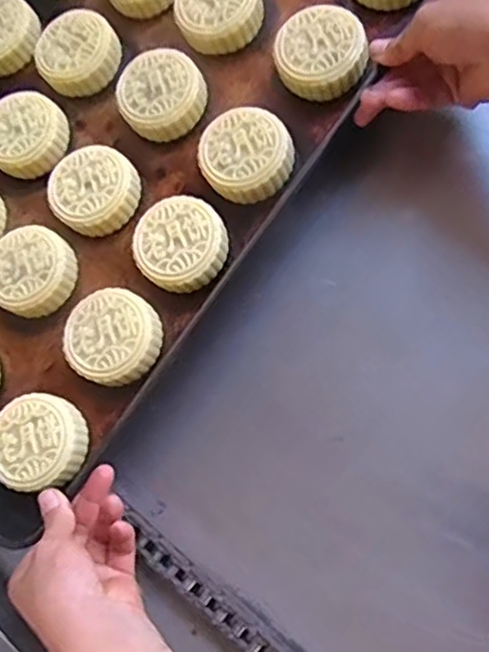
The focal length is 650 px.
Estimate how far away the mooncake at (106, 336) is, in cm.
49.9
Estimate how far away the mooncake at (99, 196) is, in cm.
53.5
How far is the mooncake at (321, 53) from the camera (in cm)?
50.9
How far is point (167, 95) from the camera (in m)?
0.525
